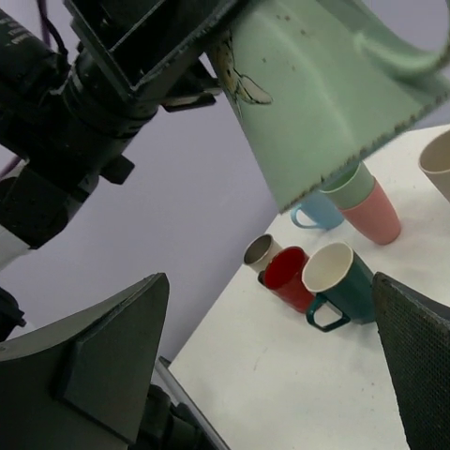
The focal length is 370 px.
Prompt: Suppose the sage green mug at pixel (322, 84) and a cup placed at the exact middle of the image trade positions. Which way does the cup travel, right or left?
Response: Right.

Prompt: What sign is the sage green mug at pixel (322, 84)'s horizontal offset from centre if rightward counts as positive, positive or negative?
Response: Positive.

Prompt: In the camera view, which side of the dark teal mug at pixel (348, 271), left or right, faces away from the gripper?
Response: Right.

